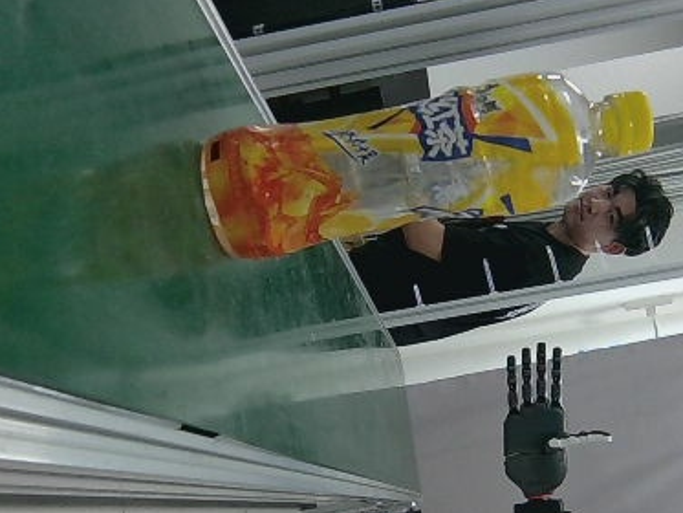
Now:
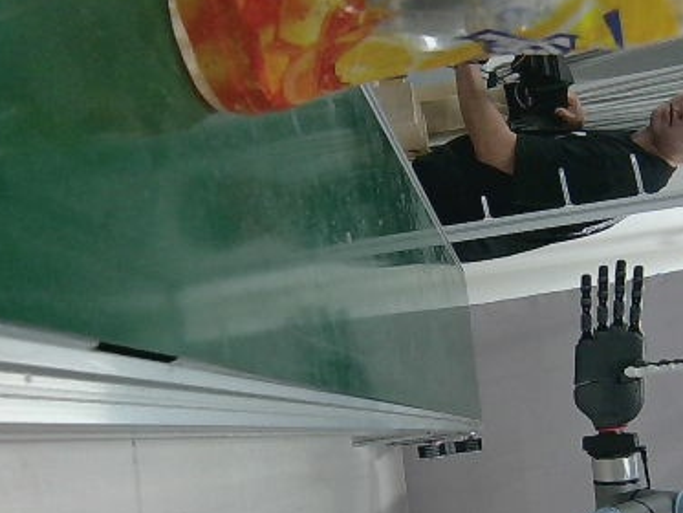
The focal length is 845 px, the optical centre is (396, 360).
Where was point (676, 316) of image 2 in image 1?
[594, 391]
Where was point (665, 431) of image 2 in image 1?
[588, 497]
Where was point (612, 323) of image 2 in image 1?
[535, 399]
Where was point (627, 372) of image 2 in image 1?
[551, 444]
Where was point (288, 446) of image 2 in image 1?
out of view
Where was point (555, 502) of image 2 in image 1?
out of view
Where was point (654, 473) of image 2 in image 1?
out of view
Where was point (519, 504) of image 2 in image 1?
out of view
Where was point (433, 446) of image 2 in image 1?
out of view
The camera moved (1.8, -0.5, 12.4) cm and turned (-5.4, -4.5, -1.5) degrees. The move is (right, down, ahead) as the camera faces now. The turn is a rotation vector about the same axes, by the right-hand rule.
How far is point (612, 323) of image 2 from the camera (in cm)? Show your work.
Same point in image 1: (535, 399)
Lens distortion: small
Corrected for the turn = (535, 399) rotated by (5.4, 4.5, 1.5) degrees = (604, 324)
Shift in x = 604 - 612 = -8 px, too small to triangulate
Depth by eye ~ 141.2 cm
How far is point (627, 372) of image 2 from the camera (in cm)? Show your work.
Same point in image 1: (551, 444)
Lens distortion: small
Corrected for the turn = (551, 444) rotated by (5.4, 4.5, 1.5) degrees = (619, 370)
Shift in x = 619 - 627 = -8 px, too small to triangulate
Depth by eye ~ 136.6 cm
